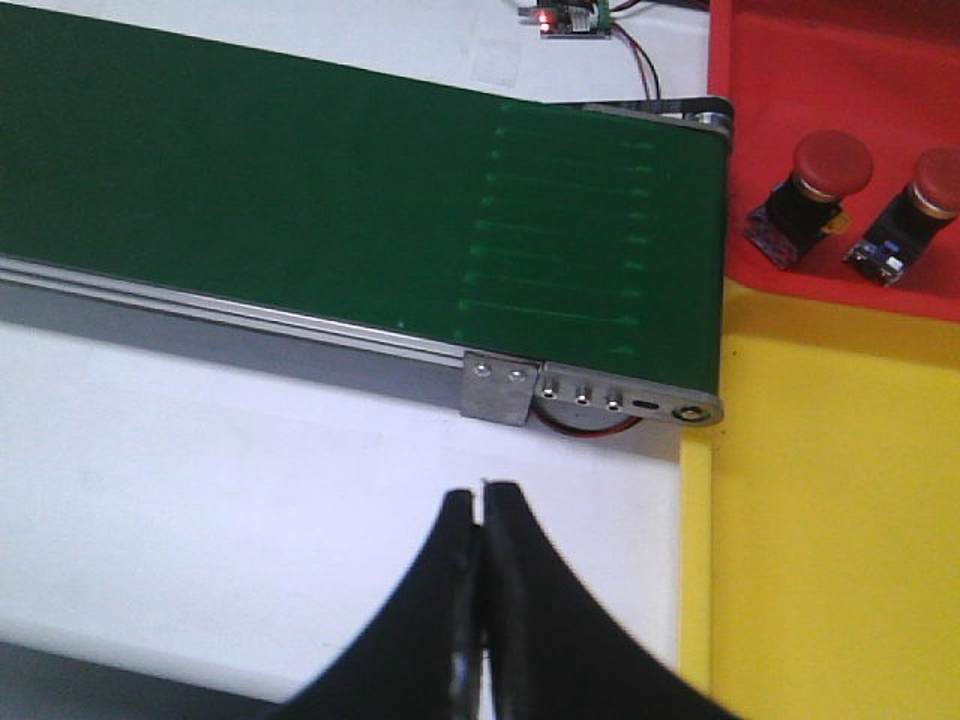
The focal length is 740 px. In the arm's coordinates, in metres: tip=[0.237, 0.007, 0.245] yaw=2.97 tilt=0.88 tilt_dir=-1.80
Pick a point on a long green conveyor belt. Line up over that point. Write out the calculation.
Long green conveyor belt: at (191, 176)
Spot straight below the gripper: (457, 686)
Gap right in the picture ~ -0.127 m
Gap up in the picture ~ 0.213 m
Picture right, in the arm's axes = (cos(yaw), sin(yaw)) = (cos(2.97), sin(2.97)) = (-0.985, 0.171)
Picture up, in the arm's axes = (-sin(yaw), cos(yaw)) = (-0.171, -0.985)
Move = gap right * picture right + gap up * picture up = -0.127 * (-0.985, 0.171) + 0.213 * (-0.171, -0.985) = (0.089, -0.232) m
Goal = tip + move = (0.237, 0.007) + (0.089, -0.232) = (0.326, -0.225) m
Length of the move = sqrt(0.089**2 + (-0.232)**2) = 0.248 m
Lined up before the move (within 0.02 m)? 0.248 >= 0.02, so no
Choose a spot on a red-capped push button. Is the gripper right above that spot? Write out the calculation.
Red-capped push button: at (831, 161)
Spot straight below the gripper: (457, 686)
Gap right in the picture ~ 0.180 m
Gap up in the picture ~ 0.224 m
Picture right, in the arm's axes = (cos(yaw), sin(yaw)) = (cos(2.97), sin(2.97)) = (-0.985, 0.171)
Picture up, in the arm's axes = (-sin(yaw), cos(yaw)) = (-0.171, -0.985)
Move = gap right * picture right + gap up * picture up = 0.180 * (-0.985, 0.171) + 0.224 * (-0.171, -0.985) = (-0.216, -0.190) m
Goal = tip + move = (0.237, 0.007) + (-0.216, -0.190) = (0.021, -0.183) m
Length of the move = sqrt((-0.216)**2 + (-0.190)**2) = 0.288 m
Lined up (within 0.02 m)? 0.288 >= 0.02, so no
